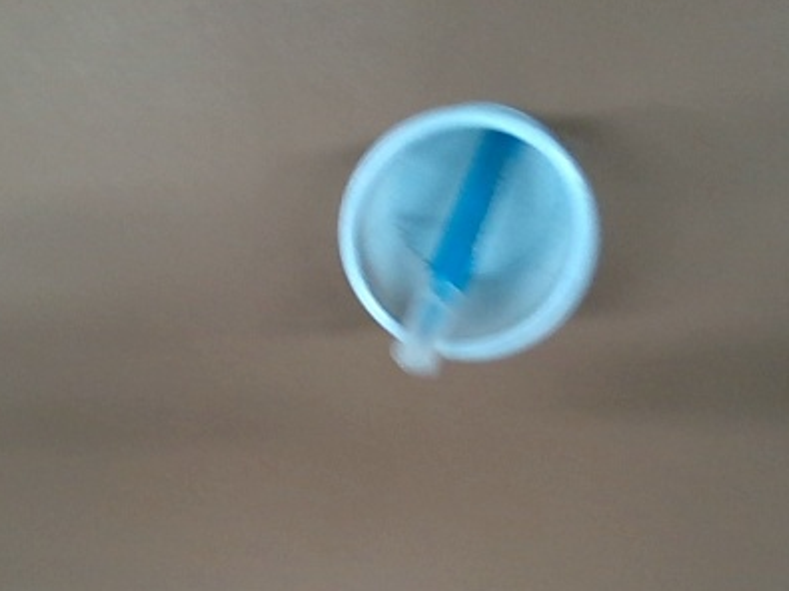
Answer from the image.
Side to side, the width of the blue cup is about 92 mm.
